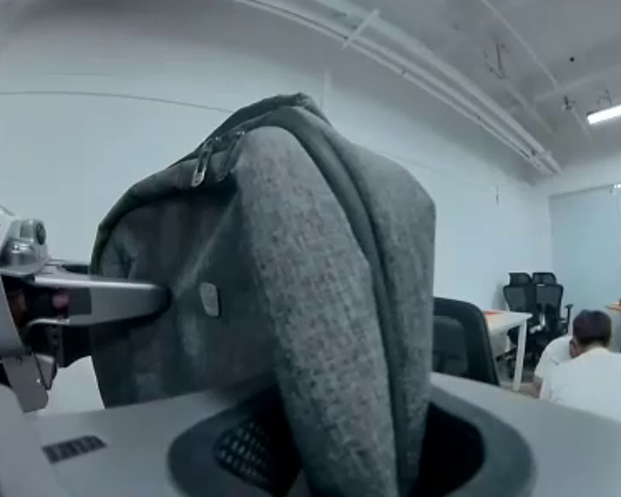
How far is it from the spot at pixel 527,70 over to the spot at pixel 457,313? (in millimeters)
3610 mm
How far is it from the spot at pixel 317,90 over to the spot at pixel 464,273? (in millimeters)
2009 mm
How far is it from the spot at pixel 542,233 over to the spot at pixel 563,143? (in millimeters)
1408 mm
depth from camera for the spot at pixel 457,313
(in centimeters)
26.4 cm
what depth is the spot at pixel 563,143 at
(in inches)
93.8 in
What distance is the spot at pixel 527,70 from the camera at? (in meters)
1.929 m
